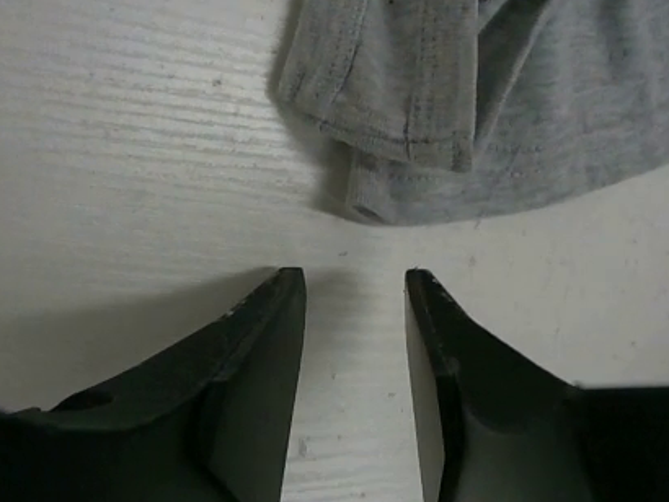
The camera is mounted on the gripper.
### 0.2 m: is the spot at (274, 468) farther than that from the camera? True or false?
false

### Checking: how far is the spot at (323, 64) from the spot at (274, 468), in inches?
3.6 in

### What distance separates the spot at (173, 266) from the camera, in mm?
142 mm

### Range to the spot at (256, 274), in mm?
150 mm

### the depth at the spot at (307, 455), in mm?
162 mm

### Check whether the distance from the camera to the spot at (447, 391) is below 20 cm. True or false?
true

